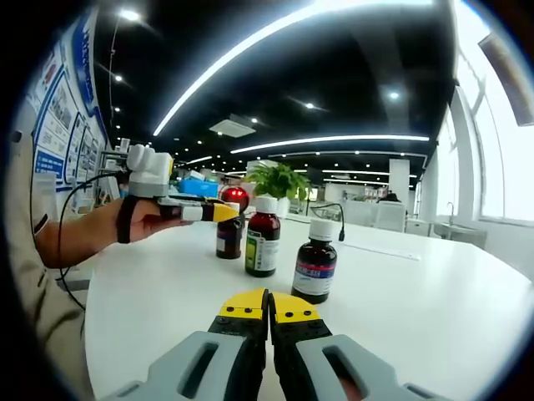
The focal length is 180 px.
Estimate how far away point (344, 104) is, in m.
2.754
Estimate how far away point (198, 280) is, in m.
0.210
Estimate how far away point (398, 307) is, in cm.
15.7
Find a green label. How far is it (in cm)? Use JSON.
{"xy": [262, 241], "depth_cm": 23.9}
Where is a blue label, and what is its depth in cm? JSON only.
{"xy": [314, 271], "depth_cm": 18.0}
